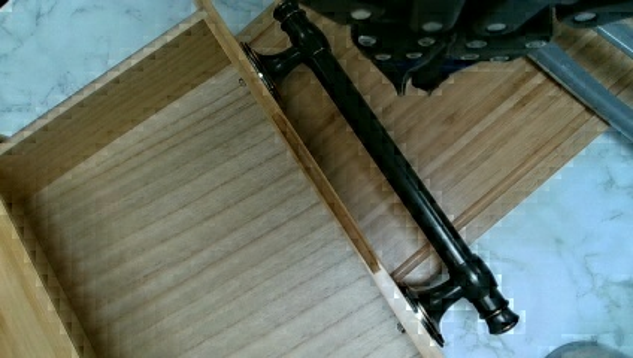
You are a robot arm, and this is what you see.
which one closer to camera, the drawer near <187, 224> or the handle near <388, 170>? handle
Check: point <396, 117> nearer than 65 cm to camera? yes
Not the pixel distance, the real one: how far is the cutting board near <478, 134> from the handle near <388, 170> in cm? 11.2
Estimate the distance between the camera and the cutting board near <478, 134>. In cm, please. 41.8
